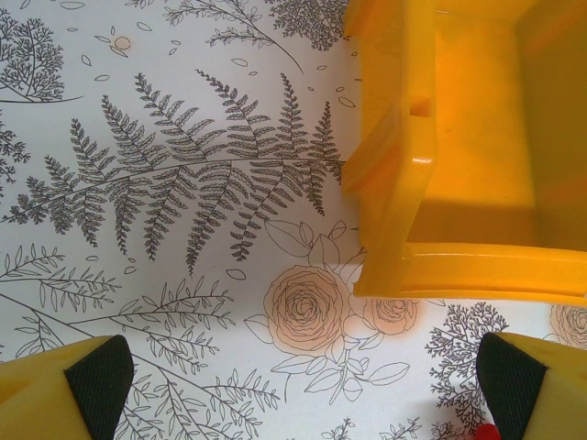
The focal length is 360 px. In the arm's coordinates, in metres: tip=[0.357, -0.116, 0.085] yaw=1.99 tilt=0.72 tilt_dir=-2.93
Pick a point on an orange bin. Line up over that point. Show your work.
Orange bin: pixel (465, 171)
Where the gripper would land: (275, 335)
Error right in the picture ≈ 0.102 m
Error up in the picture ≈ 0.082 m
Picture right, in the arm's axes = (cos(yaw), sin(yaw)) = (cos(1.99), sin(1.99)) = (-0.407, 0.913)
Picture up, in the arm's axes = (-sin(yaw), cos(yaw)) = (-0.913, -0.407)
Move = error right × picture right + error up × picture up = 0.102 × (-0.407, 0.913) + 0.082 × (-0.913, -0.407) = (-0.116, 0.060) m
Target = tip + move = (0.357, -0.116) + (-0.116, 0.060) = (0.241, -0.056) m
Distance to move = √((-0.116)² + 0.060²) = 0.131 m
Lined up already (within 0.02 m)? 0.131 ≥ 0.02, so no
